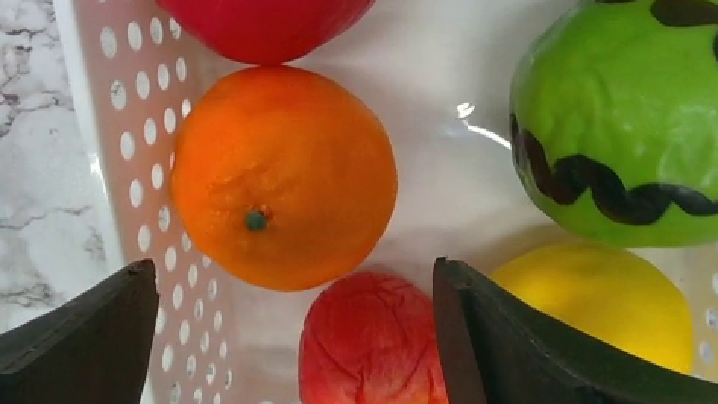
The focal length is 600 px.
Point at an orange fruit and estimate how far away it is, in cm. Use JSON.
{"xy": [283, 176], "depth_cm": 16.9}
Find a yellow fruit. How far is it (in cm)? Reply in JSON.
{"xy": [607, 292], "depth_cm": 19.6}
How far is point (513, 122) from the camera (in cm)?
18.6
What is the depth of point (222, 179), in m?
0.173
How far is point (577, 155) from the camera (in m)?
0.159
